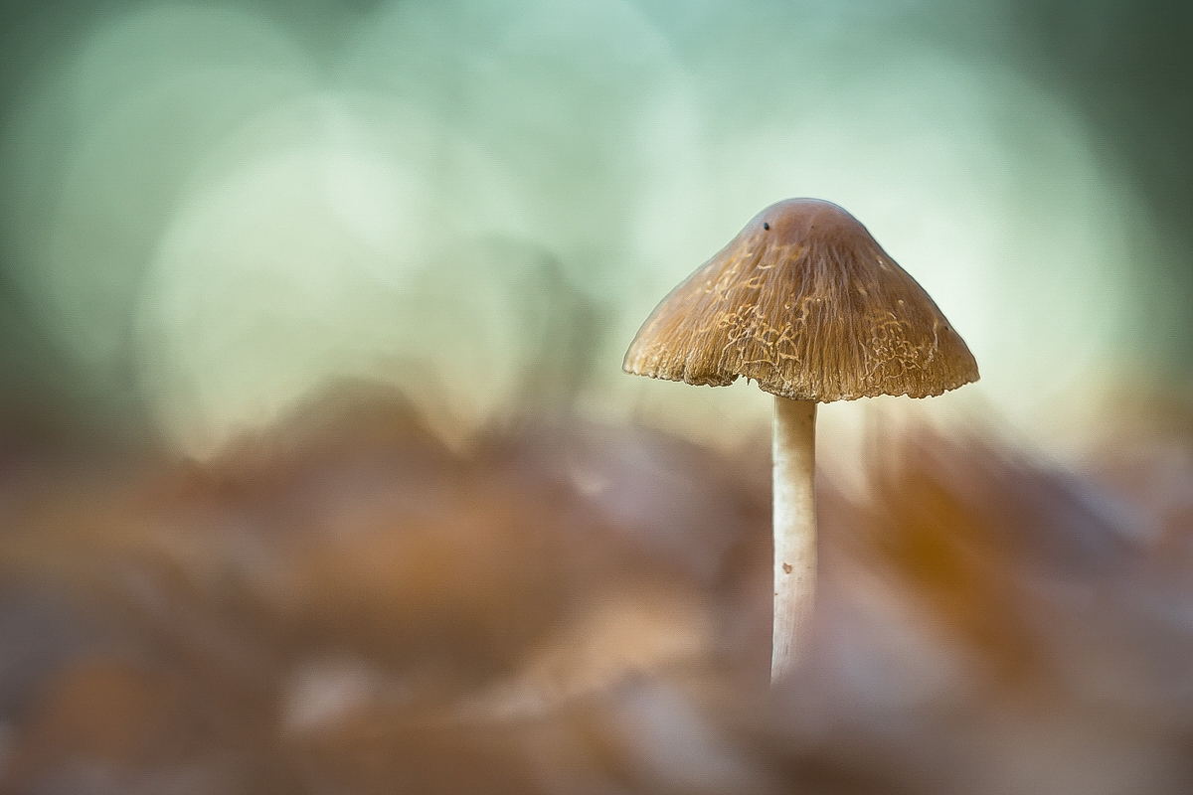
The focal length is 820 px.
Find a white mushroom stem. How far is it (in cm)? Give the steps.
Location: (792, 532)
Edges: (787, 675), (797, 400)
Size in pixels = √((797 - 787)² + (675 - 400)²) = 275 px
Real size ≈ 2.3 cm
Distance = focal length · real size / size in pixels = 820 · 2.3 / 275 = 6.9 cm
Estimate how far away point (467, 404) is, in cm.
8.3
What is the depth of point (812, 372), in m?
0.059
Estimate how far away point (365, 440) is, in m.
0.078
